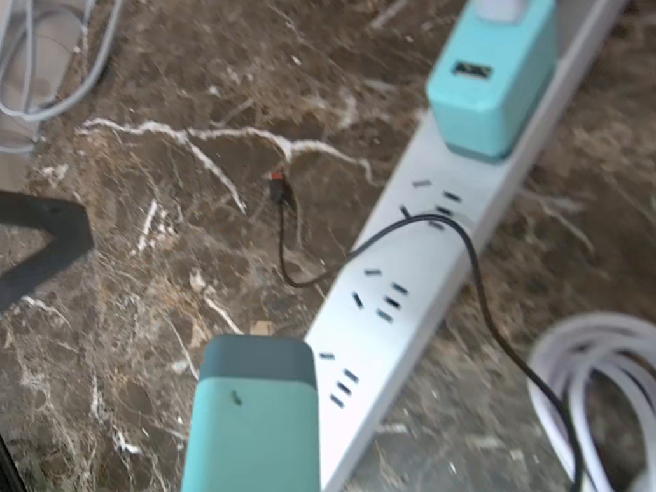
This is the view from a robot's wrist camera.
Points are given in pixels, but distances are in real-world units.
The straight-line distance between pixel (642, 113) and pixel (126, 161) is 33.1 cm.
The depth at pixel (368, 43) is 27.1 cm.
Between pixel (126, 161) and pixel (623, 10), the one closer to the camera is pixel (623, 10).
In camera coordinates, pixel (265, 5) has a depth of 31.5 cm.
